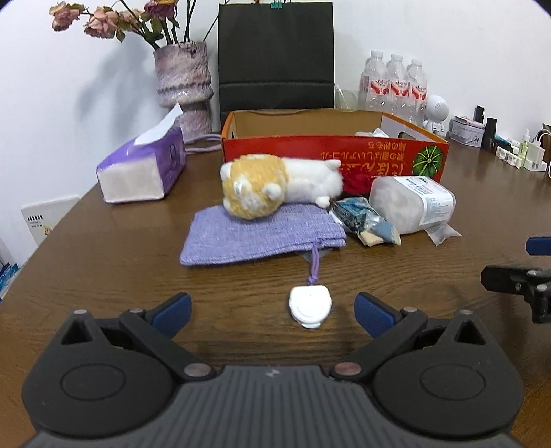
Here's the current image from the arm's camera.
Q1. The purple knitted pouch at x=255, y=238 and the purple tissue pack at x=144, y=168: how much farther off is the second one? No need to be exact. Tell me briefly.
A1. By about 7 centimetres.

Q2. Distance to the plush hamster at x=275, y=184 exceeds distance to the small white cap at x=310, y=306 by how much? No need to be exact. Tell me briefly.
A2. Approximately 4 centimetres.

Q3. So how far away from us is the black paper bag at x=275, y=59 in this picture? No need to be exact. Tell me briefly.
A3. 46 centimetres.

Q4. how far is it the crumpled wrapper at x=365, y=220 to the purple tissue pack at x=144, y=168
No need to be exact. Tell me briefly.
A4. Around 26 centimetres.

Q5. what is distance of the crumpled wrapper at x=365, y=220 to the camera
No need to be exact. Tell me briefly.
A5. Somewhere near 22 centimetres.

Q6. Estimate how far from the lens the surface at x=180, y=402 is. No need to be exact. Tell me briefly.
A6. 5 centimetres.

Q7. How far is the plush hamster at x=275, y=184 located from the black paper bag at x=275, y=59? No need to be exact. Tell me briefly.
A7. Around 42 centimetres, point to point.

